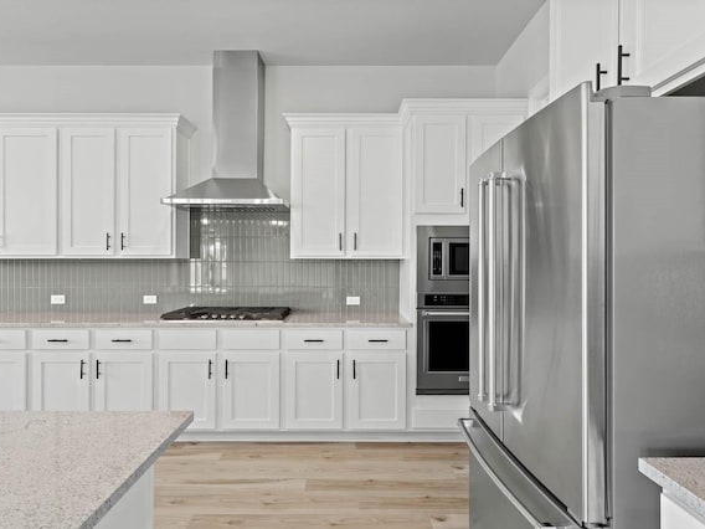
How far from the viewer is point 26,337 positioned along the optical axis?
3846 mm

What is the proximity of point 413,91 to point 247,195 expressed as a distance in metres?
1.64

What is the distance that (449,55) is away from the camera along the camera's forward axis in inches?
171

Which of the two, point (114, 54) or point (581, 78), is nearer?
point (581, 78)

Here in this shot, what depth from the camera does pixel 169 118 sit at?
13.5 feet

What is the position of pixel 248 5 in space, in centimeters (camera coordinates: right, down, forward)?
(-65, -161, 349)

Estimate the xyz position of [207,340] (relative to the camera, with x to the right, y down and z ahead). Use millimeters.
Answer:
(-1006, 530, 3879)

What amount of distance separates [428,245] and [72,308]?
2894 millimetres

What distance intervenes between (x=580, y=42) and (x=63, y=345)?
3.61 meters

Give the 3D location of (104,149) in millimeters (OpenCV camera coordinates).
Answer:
(-1831, -849, 4109)

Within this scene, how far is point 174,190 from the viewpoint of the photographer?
4.16m

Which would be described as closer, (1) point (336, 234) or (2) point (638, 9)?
(2) point (638, 9)

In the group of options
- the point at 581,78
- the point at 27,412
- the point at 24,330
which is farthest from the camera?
the point at 24,330

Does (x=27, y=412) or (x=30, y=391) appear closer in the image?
(x=27, y=412)

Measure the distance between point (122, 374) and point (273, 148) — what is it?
81.5 inches

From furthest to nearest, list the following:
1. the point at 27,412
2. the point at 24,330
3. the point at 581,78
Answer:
the point at 24,330, the point at 581,78, the point at 27,412

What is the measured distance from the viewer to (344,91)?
455 centimetres

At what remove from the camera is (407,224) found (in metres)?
4.03

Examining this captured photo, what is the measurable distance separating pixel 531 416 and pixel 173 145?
3.42 metres

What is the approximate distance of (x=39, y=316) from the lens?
4.24 meters

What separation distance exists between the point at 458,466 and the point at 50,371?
9.28 ft

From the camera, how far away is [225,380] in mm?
3880

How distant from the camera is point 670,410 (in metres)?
1.26
